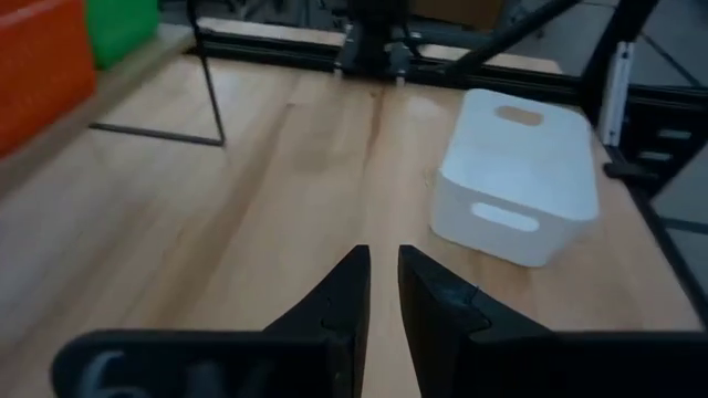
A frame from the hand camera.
The alignment correction needed for the orange basket near (48, 75) in the gripper's frame is 8 inches left and 2 inches up.
The horizontal offset in the image from the tool tip to the white basket near (514, 199) is 5 inches right.
The lateral shift required before the jaws line up with the green basket near (122, 20) is 8 inches left.
The approach depth from the fingertips to the orange basket near (48, 75) is about 5 inches.
In camera coordinates, the white basket near (514, 199) has a depth of 12 inches.
